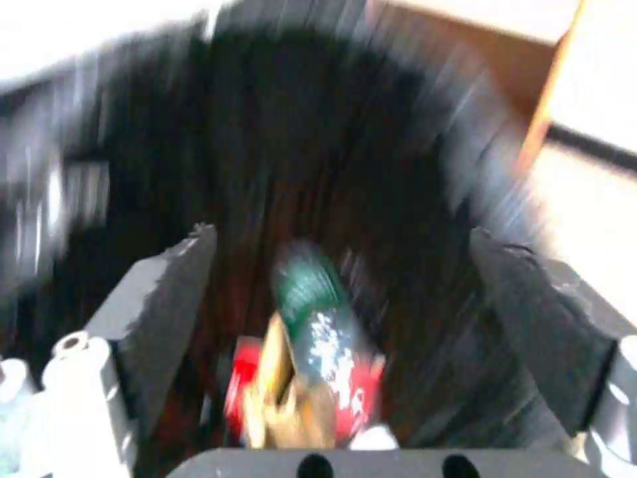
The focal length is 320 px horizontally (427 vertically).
- How much extra depth does pixel (506, 105) have over the green bottle near (309, 293) (cm)? Number only.
= 35.3
- How do pixel (602, 282) and pixel (541, 170) compare, which is closer to the camera?
= pixel (602, 282)
- What depth does the camera see pixel (530, 103) at (cm)? Number only.
= 59.3
